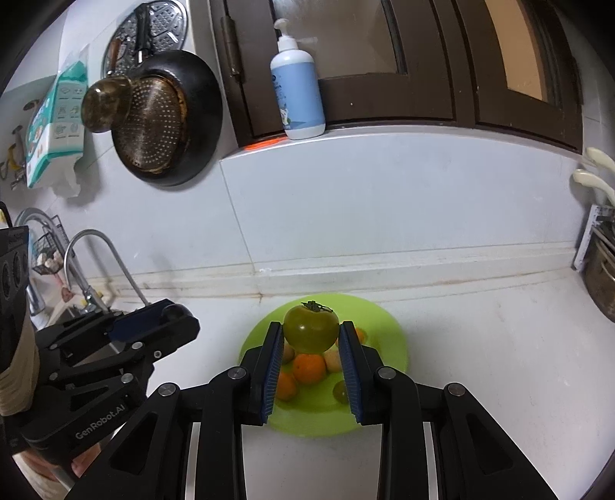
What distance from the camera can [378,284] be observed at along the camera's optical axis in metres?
0.382

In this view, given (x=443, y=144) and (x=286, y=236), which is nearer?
(x=443, y=144)

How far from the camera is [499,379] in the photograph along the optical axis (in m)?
0.203

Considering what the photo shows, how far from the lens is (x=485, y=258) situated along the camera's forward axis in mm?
330

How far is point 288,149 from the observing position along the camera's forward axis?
289 mm

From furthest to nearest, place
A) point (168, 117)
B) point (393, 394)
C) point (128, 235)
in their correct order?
point (128, 235) → point (168, 117) → point (393, 394)

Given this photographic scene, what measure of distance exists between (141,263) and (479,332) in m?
0.670

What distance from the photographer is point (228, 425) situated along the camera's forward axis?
2.13 inches

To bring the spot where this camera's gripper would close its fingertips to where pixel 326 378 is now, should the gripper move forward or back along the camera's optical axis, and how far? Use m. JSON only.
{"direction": "forward", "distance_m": 0.138}

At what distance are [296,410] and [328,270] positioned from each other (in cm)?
22.3

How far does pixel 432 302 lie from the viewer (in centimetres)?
33.9

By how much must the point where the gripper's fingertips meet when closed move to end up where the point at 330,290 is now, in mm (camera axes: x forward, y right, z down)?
(272, 32, 8)

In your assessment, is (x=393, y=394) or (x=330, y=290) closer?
(x=393, y=394)

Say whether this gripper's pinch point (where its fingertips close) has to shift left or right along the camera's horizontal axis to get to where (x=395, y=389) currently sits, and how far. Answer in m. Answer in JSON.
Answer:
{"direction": "right", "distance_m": 0.028}

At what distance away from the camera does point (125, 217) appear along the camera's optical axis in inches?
14.92

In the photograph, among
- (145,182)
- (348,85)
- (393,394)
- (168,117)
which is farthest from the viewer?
(145,182)

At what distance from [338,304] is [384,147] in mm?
234

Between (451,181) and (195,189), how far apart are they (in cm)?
39.0

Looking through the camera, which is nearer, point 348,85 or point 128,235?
point 348,85

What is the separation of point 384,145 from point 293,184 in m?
0.137

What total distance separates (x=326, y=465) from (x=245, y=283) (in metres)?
0.325

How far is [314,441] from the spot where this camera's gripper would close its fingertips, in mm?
175

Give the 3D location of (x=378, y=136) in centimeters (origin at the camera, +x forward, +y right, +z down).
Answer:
(26.4, 8.7, -16.4)

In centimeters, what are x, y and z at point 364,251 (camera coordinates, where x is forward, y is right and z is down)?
(36.9, 8.6, -2.0)

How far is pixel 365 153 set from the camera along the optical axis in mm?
280

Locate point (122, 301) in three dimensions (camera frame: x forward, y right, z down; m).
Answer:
(0.497, -0.520, 0.102)

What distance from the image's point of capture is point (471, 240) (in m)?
0.327
